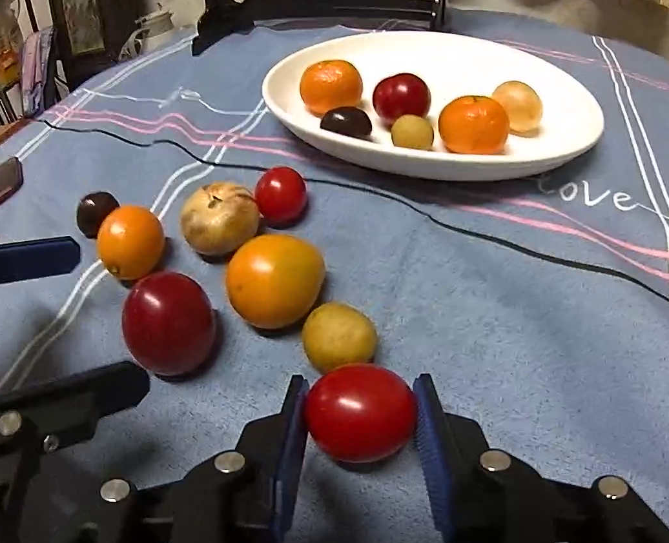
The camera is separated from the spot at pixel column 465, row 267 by 17 centimeters.
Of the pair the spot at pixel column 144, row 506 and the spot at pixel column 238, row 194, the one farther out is the spot at pixel column 238, row 194.
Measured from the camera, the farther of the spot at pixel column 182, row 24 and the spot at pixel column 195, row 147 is the spot at pixel column 182, row 24.
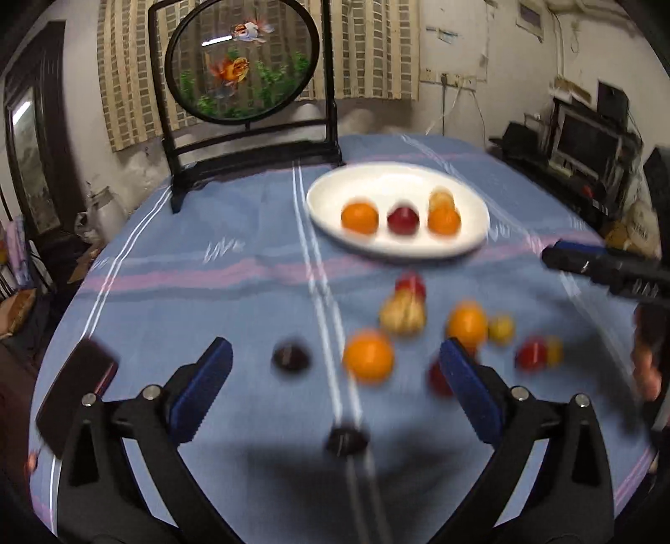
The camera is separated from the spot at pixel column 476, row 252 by 29 centimeters.
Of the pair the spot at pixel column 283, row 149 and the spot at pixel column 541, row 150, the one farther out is the spot at pixel column 541, row 150.
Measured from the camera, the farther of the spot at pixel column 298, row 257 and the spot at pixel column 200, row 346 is the spot at pixel column 298, row 257.
